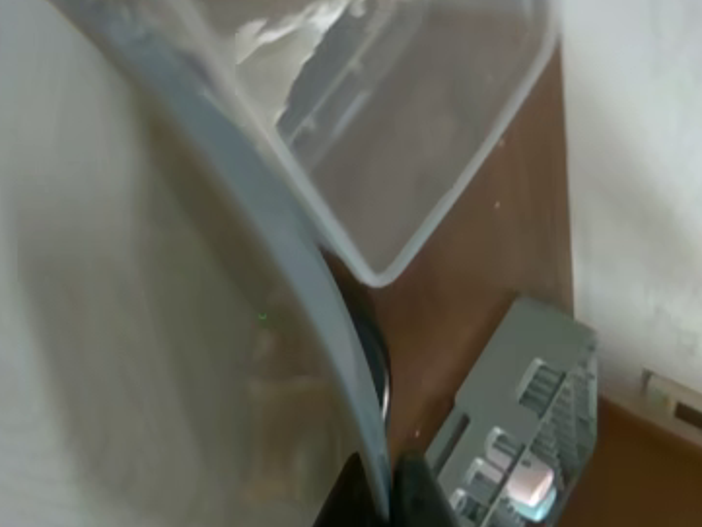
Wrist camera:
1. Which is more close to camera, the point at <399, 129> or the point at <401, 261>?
point at <401, 261>
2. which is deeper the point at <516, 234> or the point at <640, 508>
point at <640, 508>
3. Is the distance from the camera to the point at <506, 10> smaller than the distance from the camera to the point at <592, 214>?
yes
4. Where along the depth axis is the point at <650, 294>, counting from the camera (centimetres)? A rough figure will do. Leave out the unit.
85
